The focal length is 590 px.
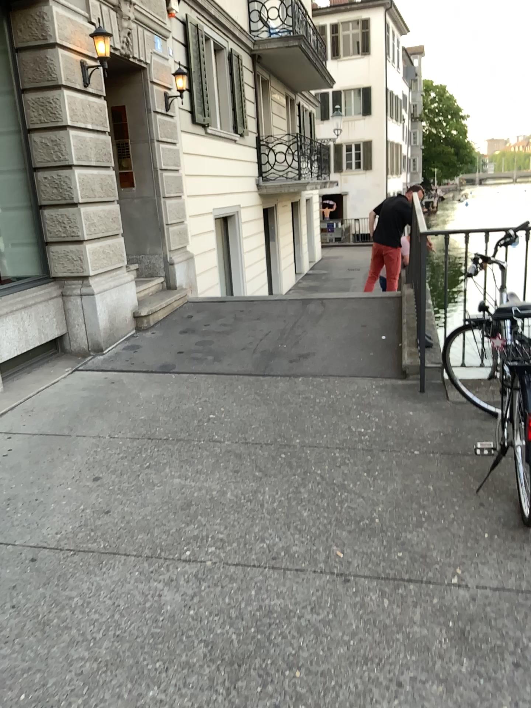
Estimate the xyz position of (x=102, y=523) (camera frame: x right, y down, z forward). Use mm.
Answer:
(-747, 777, 2693)

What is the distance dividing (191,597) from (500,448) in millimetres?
1727

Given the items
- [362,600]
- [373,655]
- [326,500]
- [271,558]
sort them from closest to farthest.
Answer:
[373,655] → [362,600] → [271,558] → [326,500]

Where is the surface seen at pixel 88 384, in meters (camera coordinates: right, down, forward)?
(-1.41, 0.26, 4.70)

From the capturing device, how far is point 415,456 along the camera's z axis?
10.6 ft

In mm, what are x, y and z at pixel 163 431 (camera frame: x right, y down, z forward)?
(-644, 495, 3688)

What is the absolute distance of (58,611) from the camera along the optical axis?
2150mm

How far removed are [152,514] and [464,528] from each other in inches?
54.9

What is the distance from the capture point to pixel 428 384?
14.4ft

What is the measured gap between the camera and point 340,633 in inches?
78.2

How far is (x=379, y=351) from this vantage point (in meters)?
4.98

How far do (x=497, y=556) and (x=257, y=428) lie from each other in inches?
66.0

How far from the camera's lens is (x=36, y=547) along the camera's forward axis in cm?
254

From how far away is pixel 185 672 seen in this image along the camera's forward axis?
6.08 feet

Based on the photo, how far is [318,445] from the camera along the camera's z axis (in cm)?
342

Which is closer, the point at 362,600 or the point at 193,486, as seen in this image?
the point at 362,600

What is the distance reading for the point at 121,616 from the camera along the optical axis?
2.10 meters

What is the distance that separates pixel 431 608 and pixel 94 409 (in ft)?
9.11

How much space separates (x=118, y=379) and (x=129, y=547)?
242 centimetres

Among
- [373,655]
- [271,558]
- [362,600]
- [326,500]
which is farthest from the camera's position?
[326,500]

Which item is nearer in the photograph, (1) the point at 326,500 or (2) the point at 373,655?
(2) the point at 373,655

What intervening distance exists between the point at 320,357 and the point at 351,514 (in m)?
2.37
